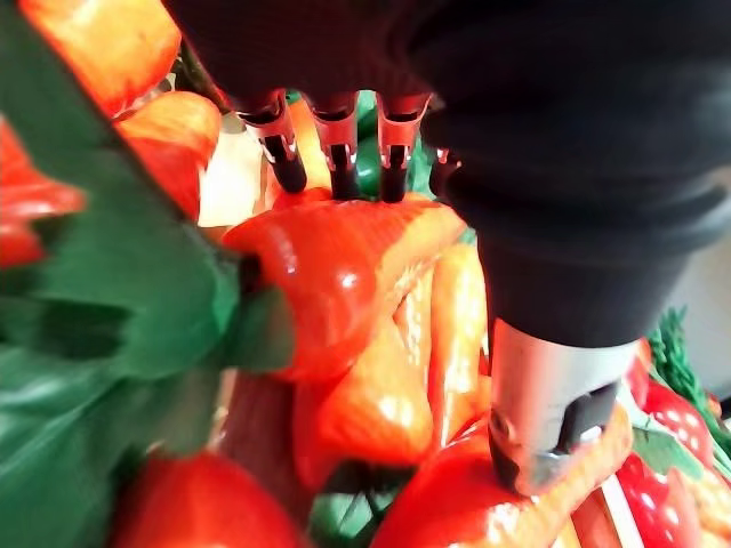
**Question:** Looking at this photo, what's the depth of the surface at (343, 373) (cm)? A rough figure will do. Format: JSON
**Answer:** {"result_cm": 11}

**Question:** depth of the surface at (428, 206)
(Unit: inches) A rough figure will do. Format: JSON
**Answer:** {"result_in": 7}

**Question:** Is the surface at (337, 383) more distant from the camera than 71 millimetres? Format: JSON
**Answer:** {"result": true}

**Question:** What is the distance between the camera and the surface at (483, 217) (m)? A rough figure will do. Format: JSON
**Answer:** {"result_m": 0.06}

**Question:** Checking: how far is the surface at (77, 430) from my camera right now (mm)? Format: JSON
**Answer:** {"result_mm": 72}

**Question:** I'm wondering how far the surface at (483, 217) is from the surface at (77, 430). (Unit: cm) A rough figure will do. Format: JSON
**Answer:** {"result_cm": 9}

